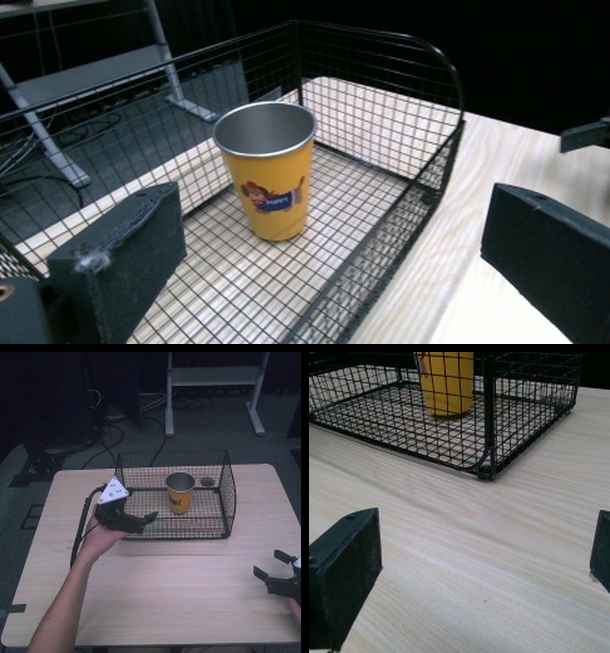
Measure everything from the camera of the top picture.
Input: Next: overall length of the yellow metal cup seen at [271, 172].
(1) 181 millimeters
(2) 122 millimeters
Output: 2
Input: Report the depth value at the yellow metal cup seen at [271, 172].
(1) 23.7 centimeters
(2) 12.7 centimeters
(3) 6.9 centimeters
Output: 1
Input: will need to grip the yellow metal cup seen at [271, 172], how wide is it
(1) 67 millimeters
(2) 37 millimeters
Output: 1
